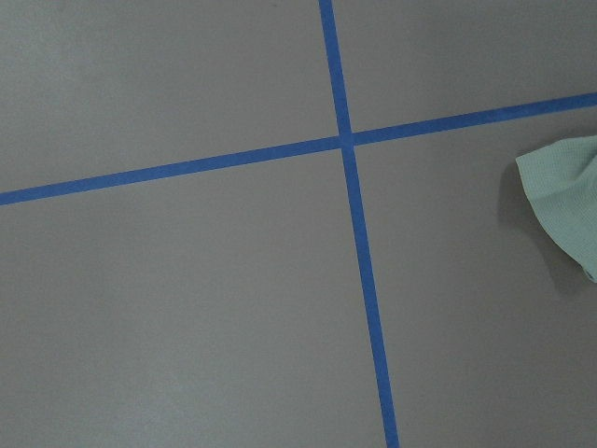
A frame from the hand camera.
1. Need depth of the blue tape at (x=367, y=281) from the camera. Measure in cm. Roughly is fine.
34 centimeters, roughly.
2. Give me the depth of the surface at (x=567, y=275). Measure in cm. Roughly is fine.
The surface at (x=567, y=275) sits about 33 centimeters away.
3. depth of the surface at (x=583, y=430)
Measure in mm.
Somewhere near 334 millimeters.
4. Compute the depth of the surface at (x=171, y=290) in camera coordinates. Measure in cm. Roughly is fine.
The surface at (x=171, y=290) sits about 35 centimeters away.
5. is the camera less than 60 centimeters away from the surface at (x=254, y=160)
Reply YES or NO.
YES.
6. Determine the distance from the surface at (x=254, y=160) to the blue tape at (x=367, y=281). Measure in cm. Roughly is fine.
Straight line: 13 centimeters.
